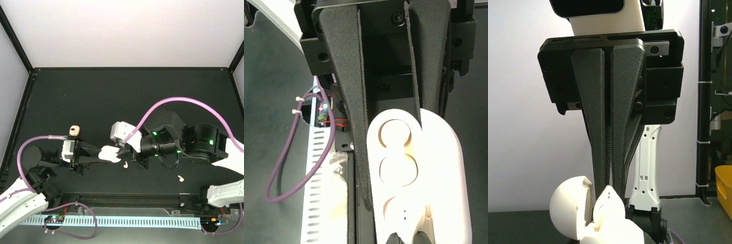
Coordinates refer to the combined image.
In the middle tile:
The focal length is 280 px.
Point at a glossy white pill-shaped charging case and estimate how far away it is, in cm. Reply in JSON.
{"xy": [423, 188], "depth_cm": 10.5}
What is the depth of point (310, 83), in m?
0.562
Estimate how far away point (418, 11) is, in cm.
13.8
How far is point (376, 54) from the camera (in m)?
0.153
